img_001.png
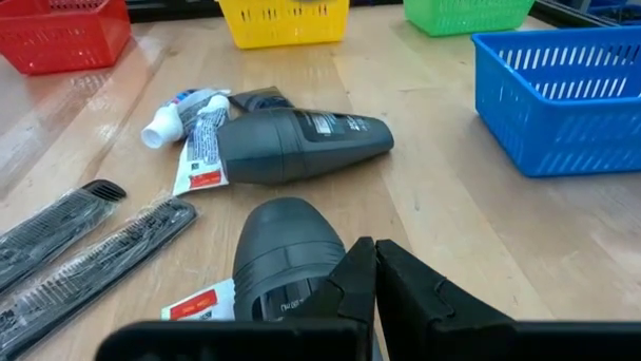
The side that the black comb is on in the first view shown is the left.
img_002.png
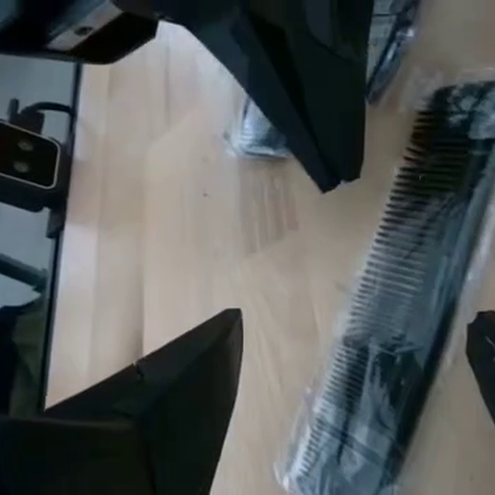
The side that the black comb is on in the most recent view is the right.
